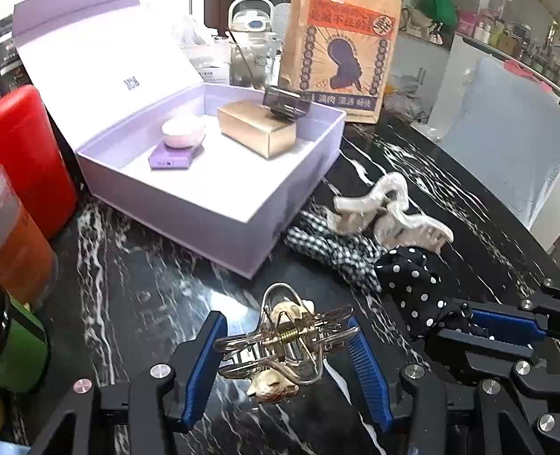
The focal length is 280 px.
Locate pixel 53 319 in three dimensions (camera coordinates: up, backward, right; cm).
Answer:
(-7.2, -16.3, -19.1)

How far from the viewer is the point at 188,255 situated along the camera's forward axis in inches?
8.66

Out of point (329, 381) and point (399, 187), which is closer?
point (329, 381)

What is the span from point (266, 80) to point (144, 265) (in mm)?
429

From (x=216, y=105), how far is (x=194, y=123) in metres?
0.102

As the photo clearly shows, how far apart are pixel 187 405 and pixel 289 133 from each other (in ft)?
0.969

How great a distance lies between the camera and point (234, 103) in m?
0.341

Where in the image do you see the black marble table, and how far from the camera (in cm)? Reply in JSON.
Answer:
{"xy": [115, 283], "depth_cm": 19.5}

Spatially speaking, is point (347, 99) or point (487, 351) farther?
point (347, 99)

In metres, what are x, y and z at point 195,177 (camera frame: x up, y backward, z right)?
(0.054, -0.286, -0.091)

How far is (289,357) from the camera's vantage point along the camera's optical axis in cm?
9.3

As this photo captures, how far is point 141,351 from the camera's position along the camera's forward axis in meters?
0.160

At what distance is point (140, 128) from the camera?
0.297 m

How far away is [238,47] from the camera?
427 mm

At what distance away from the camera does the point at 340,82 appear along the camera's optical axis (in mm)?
364

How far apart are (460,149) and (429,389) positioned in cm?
92.8

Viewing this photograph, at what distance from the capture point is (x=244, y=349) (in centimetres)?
9.4

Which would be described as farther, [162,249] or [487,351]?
[162,249]
